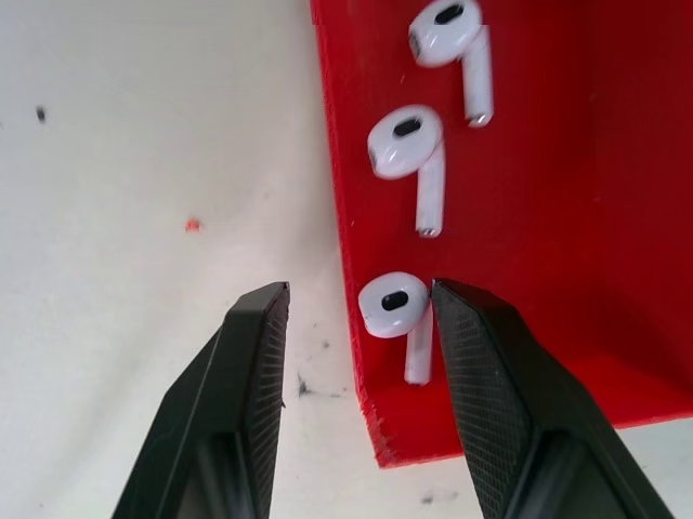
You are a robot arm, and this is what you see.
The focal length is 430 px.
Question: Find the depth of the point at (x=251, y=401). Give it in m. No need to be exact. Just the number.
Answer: 0.06

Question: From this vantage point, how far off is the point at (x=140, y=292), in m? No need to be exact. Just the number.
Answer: 0.13

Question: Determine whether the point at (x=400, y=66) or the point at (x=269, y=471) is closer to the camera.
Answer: point at (x=269, y=471)

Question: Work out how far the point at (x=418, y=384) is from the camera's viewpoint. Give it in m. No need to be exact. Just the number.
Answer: 0.12

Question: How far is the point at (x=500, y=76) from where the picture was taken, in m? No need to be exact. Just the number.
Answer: 0.11

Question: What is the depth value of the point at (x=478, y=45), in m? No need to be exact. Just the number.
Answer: 0.11

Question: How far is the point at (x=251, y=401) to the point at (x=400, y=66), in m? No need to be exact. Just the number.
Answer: 0.09

